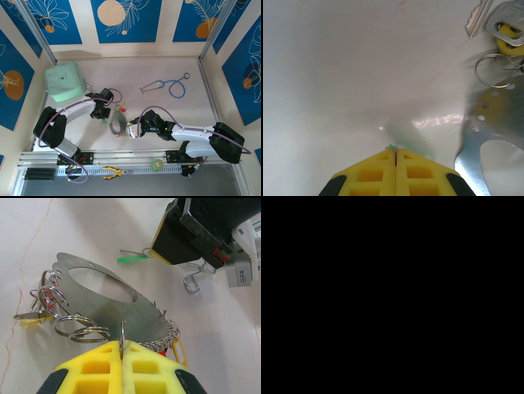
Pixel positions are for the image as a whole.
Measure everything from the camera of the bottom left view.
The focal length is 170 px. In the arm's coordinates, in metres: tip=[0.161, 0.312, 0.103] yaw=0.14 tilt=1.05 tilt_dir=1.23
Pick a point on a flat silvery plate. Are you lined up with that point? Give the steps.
Flat silvery plate: pixel (102, 301)
Spot straight below the gripper: (58, 355)
Offset right in the picture ≈ 0.039 m
Offset up in the picture ≈ 0.058 m
Picture right, in the arm's axes = (cos(yaw), sin(yaw)) = (cos(0.14), sin(0.14)) = (0.990, 0.140)
Picture up, in the arm's axes = (-sin(yaw), cos(yaw)) = (-0.140, 0.990)
Move = offset right · picture right + offset up · picture up = 0.039 · (0.990, 0.140) + 0.058 · (-0.140, 0.990) = (0.030, 0.063) m
Goal = tip + move = (0.161, 0.312) + (0.030, 0.063) = (0.191, 0.375) m
Distance to move = √(0.030² + 0.063²) = 0.070 m
Lined up (within 0.02 m)? 0.070 ≥ 0.02, so no
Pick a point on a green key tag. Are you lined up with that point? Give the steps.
Green key tag: pixel (133, 258)
Spot straight below the gripper: (58, 355)
Offset right in the picture ≈ 0.095 m
Offset up in the picture ≈ 0.143 m
Picture right, in the arm's axes = (cos(yaw), sin(yaw)) = (cos(0.14), sin(0.14)) = (0.990, 0.140)
Picture up, in the arm's axes = (-sin(yaw), cos(yaw)) = (-0.140, 0.990)
Move = offset right · picture right + offset up · picture up = 0.095 · (0.990, 0.140) + 0.143 · (-0.140, 0.990) = (0.074, 0.155) m
Goal = tip + move = (0.161, 0.312) + (0.074, 0.155) = (0.235, 0.467) m
Distance to move = √(0.074² + 0.155²) = 0.172 m
Lined up (within 0.02 m)? 0.172 ≥ 0.02, so no
